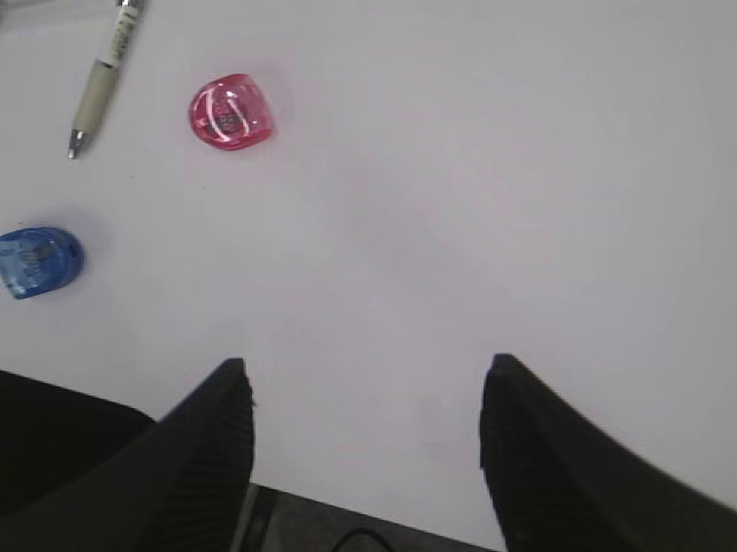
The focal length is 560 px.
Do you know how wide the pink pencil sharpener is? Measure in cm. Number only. 4.2
